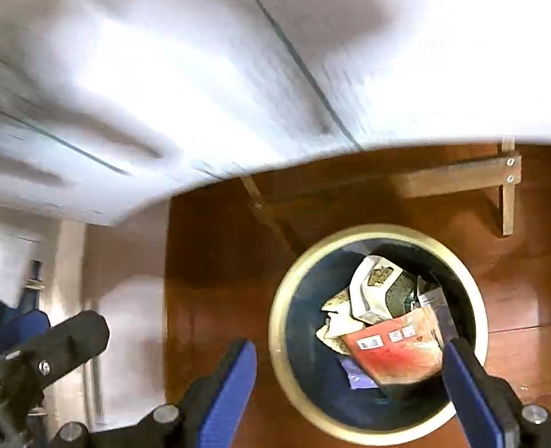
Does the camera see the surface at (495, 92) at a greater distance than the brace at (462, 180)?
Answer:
No.
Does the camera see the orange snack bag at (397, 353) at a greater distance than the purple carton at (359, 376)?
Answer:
No.
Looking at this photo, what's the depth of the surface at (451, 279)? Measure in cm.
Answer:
34.2 cm.
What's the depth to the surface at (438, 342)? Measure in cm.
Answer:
35.7 cm.
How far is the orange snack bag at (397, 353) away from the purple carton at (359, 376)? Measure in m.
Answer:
0.086 m.
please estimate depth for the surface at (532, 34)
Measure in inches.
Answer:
2.9 in.
